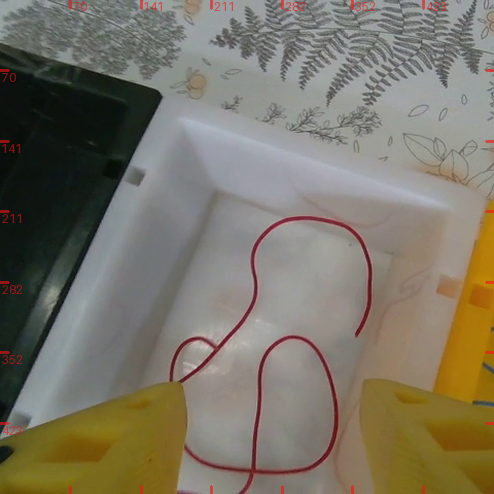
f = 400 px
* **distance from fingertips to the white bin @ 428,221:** 8.7 centimeters
